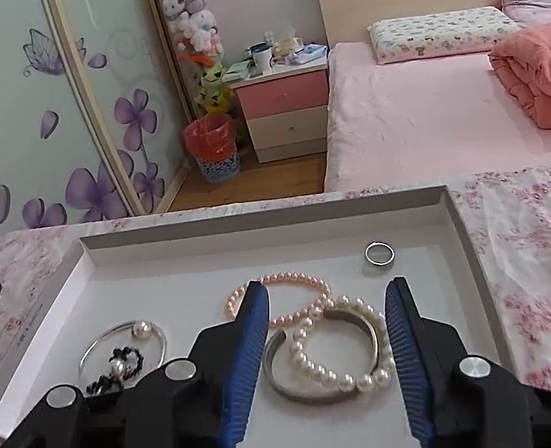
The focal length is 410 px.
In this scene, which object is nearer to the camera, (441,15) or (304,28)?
(441,15)

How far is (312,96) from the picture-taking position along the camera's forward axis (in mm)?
1841

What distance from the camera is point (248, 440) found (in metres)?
0.201

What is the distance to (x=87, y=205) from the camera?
1.462 meters

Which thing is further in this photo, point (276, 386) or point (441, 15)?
point (441, 15)

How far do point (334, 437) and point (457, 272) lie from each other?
0.131m

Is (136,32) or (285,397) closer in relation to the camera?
(285,397)

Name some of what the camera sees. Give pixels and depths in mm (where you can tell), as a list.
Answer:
- metal bangle [283,382]
- shallow white tray [468,236]: 230 mm
- silver ring [380,254]

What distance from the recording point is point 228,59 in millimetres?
2141

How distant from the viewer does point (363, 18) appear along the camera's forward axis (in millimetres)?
1825

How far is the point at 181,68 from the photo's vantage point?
2198mm

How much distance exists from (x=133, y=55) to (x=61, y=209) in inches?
34.91

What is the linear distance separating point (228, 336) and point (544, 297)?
0.692ft

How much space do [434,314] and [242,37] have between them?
213.5cm

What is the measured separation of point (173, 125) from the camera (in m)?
2.155

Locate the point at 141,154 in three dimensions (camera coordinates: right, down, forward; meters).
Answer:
(-0.633, -0.314, 1.826)

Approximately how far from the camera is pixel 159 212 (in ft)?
6.351

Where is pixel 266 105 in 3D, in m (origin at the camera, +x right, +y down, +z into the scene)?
(-0.049, -0.565, 1.911)
